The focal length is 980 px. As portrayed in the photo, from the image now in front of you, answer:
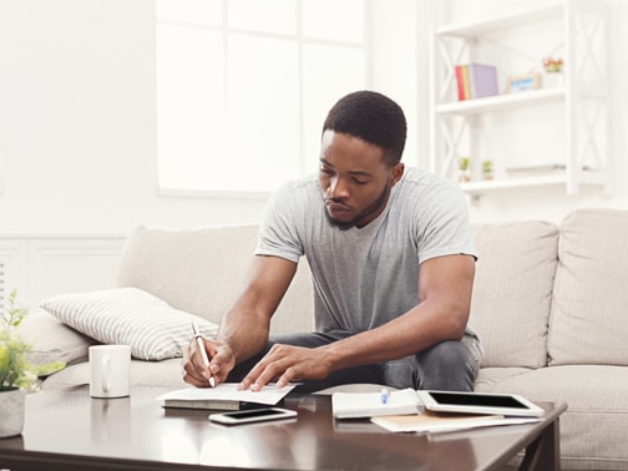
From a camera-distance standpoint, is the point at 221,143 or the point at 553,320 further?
the point at 221,143

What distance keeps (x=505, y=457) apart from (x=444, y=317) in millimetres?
729

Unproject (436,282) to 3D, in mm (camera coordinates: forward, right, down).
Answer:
(2043, 255, 97)

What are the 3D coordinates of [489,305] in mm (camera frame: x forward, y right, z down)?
(2600, 463, 186)

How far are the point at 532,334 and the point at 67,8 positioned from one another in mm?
2575

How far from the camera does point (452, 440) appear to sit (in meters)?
1.34

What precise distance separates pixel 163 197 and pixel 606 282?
241 cm

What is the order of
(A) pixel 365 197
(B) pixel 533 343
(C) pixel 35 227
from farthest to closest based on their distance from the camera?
(C) pixel 35 227
(B) pixel 533 343
(A) pixel 365 197

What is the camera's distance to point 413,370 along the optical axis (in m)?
2.11

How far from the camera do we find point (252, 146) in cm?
487

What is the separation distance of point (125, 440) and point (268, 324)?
0.79 metres

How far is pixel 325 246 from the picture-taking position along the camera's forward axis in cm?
227

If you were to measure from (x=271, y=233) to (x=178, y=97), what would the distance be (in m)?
2.46

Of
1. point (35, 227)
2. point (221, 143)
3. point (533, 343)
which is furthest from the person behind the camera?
point (221, 143)

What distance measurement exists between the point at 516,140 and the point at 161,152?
68.7 inches

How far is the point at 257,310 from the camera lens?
2167 millimetres

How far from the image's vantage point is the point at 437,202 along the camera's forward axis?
2184 millimetres

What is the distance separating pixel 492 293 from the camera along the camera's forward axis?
2610 mm

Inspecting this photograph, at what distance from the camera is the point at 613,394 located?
2061 millimetres

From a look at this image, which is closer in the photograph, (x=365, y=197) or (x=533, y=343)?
(x=365, y=197)

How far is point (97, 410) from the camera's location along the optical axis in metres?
1.71

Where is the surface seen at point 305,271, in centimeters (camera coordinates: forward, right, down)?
(286, -2, 10)

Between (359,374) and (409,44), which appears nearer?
(359,374)
